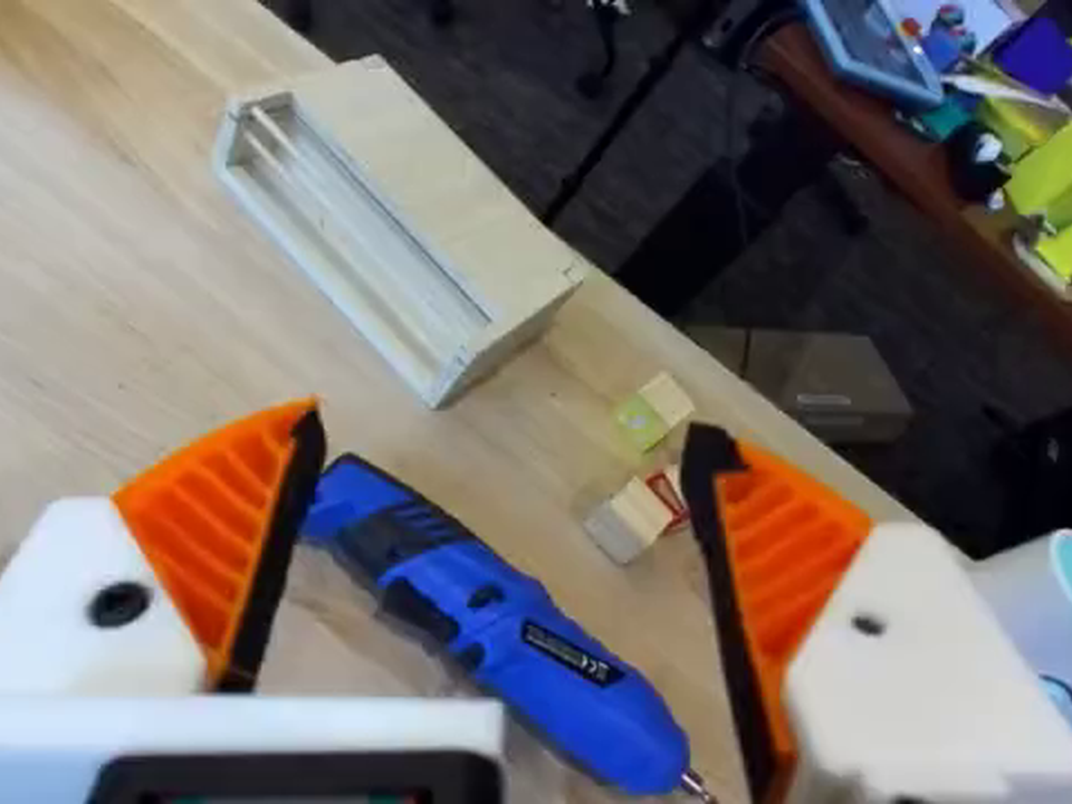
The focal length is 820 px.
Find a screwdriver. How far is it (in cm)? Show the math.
Location: (499, 615)
Opposite edges: (476, 686), (548, 594)
Apparent span = √((548 − 476)² + (686 − 594)²) = 117 px
Real span ≈ 4.9 cm
Depth = focal length × real span ÷ apparent span = 820 × 4.9 ÷ 117 = 34.3 cm
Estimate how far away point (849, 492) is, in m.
0.557
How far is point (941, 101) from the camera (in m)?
1.251
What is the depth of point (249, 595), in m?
0.133
